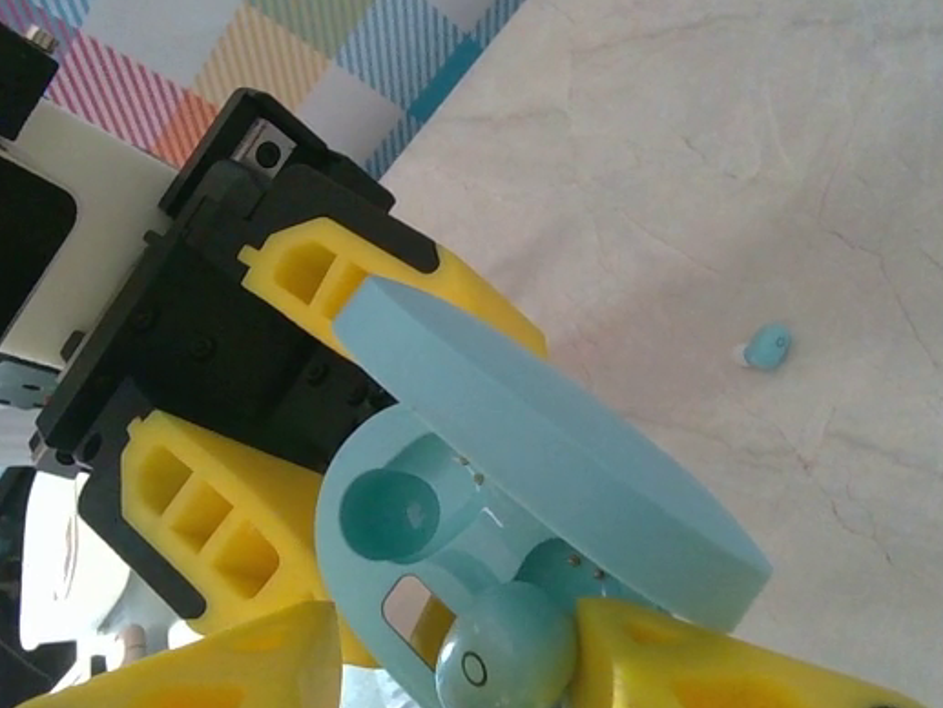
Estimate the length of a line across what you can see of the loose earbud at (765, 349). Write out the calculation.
True size ≈ 2.5 cm
Endpoints: (747, 365), (789, 330)
Size in the image = √((789 - 747)² + (365 - 330)²) = 55 px
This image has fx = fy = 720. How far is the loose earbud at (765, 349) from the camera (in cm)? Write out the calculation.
Depth = focal length · true size / size in the image = 720 · 2.5 / 55 = 32.7 cm
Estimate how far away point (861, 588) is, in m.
0.29
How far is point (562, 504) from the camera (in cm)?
6.4
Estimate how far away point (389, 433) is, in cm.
11.2
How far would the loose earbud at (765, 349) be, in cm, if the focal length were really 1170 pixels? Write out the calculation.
Depth = focal length · true size / size in the image = 1170 · 2.5 / 55 = 53.2 cm
